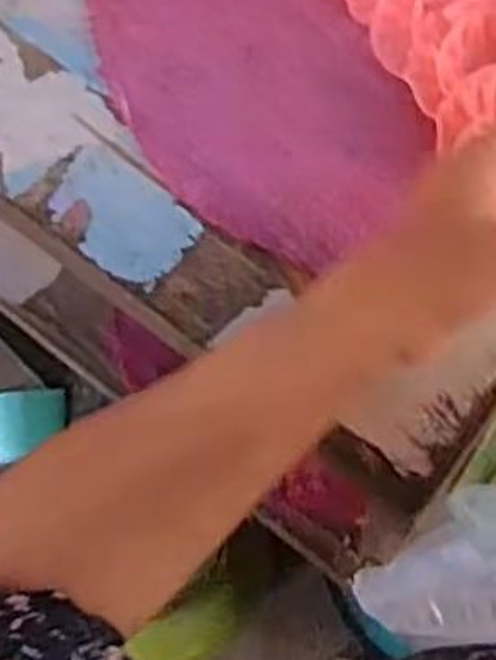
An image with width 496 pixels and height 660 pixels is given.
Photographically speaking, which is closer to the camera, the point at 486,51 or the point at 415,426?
the point at 415,426

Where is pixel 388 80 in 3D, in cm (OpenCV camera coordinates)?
(6.7, -12.0, 44.8)

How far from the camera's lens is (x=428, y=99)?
0.437 m

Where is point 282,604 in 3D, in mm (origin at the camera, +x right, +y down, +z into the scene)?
(50, 380, 1339)

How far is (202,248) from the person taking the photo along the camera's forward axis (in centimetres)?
44.0

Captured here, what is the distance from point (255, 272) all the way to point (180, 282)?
34 mm

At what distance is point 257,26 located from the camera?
47.4cm

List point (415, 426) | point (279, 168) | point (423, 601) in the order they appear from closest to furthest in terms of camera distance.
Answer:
point (415, 426), point (279, 168), point (423, 601)

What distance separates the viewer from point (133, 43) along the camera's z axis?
0.478 m

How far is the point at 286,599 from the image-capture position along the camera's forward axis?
1.340 m

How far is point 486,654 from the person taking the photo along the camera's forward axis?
0.360 m

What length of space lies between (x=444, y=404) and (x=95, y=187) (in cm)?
19.2

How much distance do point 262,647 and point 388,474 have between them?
1.013 metres

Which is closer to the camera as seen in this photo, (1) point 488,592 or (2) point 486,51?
(2) point 486,51

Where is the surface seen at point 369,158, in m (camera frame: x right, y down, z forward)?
(0.056, -0.080, 0.435)

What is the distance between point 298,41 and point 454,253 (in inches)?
7.88

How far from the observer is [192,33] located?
1.566ft

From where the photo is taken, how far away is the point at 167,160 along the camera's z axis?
17.95 inches

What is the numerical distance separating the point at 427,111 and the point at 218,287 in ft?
0.422

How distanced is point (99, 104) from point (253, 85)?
0.252 ft

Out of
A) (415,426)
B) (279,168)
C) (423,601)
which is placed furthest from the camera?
(423,601)

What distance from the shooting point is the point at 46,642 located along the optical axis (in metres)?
0.321

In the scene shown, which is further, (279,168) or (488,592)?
(488,592)
